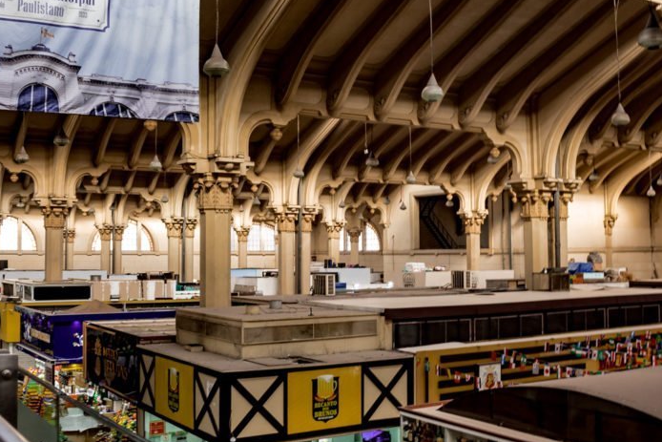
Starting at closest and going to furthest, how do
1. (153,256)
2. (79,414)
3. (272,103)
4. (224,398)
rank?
(79,414)
(224,398)
(272,103)
(153,256)

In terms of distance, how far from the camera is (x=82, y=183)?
34860mm

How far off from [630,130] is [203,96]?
1442cm

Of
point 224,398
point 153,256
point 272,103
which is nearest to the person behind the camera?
point 224,398

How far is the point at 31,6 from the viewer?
29.7ft

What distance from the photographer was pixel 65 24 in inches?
363

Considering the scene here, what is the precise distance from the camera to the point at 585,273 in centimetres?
2491

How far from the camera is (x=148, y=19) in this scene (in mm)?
9903

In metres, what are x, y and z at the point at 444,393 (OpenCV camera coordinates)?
(2.09, 3.18, 14.54)

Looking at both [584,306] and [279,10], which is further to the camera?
[584,306]

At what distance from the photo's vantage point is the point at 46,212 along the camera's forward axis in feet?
81.2

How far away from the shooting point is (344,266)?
34.5 meters

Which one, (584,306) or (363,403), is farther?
(584,306)

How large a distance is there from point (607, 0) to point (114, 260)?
97.8ft

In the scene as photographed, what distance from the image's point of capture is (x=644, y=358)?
1905 centimetres

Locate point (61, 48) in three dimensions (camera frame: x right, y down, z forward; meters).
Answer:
(-3.27, -2.09, 9.23)

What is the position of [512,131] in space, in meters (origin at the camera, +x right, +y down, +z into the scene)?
(5.07, -2.51, 21.64)

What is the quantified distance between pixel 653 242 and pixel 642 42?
30.8m

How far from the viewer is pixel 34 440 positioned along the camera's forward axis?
272 centimetres

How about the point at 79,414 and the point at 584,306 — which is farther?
the point at 584,306

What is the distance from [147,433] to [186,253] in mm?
20213

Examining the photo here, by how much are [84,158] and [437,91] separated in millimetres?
16393

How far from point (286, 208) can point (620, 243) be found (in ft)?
68.9
